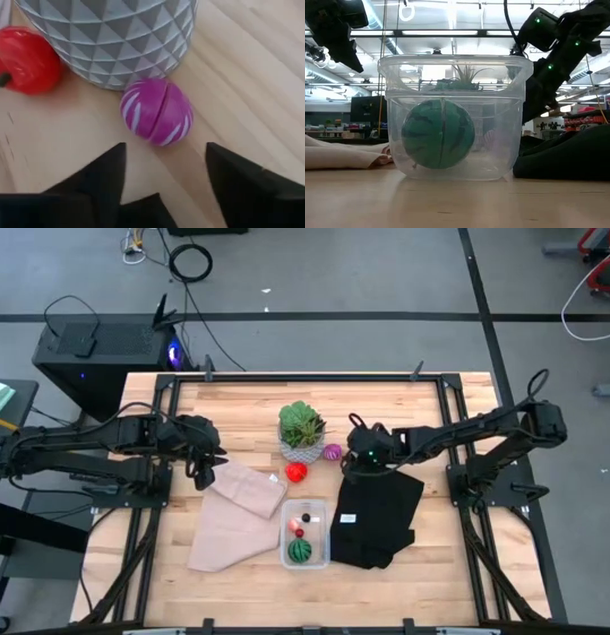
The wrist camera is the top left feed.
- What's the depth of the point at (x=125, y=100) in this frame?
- It's 14.7 centimeters away.
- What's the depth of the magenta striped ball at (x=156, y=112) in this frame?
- It's 13.8 centimeters away.
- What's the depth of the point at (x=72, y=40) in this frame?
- It's 12.3 centimeters away.
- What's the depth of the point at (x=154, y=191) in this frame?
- It's 16.0 centimeters away.
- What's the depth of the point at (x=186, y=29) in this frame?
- It's 15.6 centimeters away.
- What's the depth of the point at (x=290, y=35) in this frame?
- It's 20.4 centimeters away.
